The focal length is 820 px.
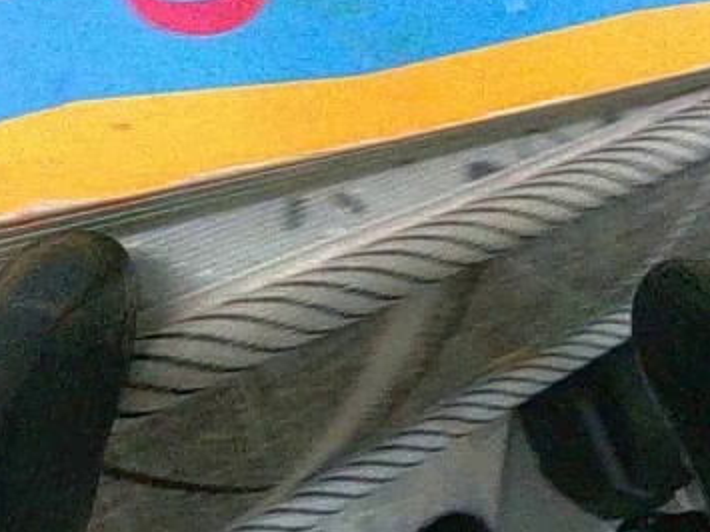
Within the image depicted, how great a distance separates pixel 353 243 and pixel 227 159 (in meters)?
0.02

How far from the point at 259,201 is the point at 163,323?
22 millimetres

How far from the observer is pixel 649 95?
0.461 feet

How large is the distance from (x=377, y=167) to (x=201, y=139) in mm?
27

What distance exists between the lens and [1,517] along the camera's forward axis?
0.06 m

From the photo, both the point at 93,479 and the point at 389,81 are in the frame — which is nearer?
the point at 93,479

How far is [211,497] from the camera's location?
0.13 m

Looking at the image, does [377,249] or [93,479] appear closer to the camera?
[93,479]

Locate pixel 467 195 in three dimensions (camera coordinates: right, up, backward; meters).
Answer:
(0.017, 0.011, -0.124)

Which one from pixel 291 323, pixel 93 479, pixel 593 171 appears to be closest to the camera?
pixel 93 479

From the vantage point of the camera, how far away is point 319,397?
0.13 metres

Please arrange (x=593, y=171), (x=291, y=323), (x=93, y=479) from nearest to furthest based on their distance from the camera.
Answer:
(x=93, y=479)
(x=291, y=323)
(x=593, y=171)

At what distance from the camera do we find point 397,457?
0.513 feet

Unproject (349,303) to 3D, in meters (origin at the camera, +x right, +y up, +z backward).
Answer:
(-0.001, -0.005, -0.112)

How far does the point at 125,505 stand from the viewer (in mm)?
118

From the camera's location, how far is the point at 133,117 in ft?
0.34

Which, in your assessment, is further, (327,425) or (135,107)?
(327,425)

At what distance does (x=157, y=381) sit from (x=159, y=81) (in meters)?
0.04

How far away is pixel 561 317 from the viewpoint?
165 mm

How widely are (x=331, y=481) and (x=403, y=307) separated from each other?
4.3 centimetres

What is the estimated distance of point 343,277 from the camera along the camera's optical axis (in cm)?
11.2

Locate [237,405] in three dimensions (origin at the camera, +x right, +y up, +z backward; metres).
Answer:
(-0.017, -0.020, -0.116)
